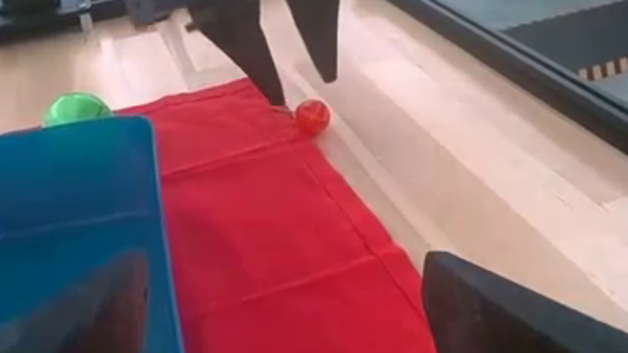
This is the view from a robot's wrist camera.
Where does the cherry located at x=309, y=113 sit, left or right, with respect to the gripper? right
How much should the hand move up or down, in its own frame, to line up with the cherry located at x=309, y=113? 2.9 cm down
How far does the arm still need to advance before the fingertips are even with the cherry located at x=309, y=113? approximately 29.0 cm
